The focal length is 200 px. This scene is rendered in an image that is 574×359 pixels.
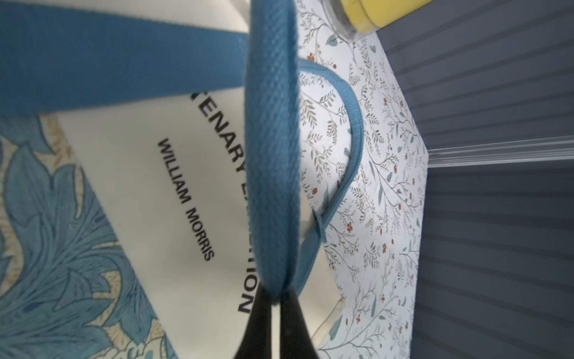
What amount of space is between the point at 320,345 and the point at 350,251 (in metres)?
0.113

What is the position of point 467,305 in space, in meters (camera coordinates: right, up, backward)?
(0.430, -0.272, -0.455)

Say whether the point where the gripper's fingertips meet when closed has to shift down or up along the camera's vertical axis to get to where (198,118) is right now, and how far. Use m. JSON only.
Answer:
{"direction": "up", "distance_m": 0.089}

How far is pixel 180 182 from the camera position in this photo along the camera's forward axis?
13.5 cm

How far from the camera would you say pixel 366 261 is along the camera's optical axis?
12.67 inches

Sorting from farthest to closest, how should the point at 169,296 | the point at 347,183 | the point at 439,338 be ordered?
1. the point at 439,338
2. the point at 347,183
3. the point at 169,296

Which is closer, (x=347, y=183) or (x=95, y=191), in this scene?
(x=95, y=191)

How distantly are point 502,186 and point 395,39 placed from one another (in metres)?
0.444

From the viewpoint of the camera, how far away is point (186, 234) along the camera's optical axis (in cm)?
13.8

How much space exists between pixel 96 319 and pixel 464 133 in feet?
2.440

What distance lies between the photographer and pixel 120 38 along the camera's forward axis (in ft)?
0.375

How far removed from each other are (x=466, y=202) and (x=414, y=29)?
0.439 metres

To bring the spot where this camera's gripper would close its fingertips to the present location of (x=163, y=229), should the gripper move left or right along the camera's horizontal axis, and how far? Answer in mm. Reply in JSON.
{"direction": "left", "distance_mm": 74}

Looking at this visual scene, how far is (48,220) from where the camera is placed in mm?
100

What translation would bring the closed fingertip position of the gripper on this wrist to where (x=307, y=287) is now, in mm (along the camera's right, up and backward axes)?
(31, -59, -118)

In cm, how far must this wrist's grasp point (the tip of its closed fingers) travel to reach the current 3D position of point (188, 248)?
7.5

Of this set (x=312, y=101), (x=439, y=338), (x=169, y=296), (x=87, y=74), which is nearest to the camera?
(x=87, y=74)

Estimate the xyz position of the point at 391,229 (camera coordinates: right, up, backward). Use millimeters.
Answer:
(225, -98, -396)

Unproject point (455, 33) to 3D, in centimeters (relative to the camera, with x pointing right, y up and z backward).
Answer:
(32.4, 24.2, -36.6)

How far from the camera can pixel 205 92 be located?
0.147 metres

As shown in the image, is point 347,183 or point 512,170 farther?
point 512,170

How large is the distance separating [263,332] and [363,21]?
0.321 m

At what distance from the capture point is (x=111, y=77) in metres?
0.112

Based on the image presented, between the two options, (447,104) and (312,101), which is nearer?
(312,101)

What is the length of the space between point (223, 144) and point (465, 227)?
2.158ft

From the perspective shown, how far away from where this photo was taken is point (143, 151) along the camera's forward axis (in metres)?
0.122

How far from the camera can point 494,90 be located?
1.377ft
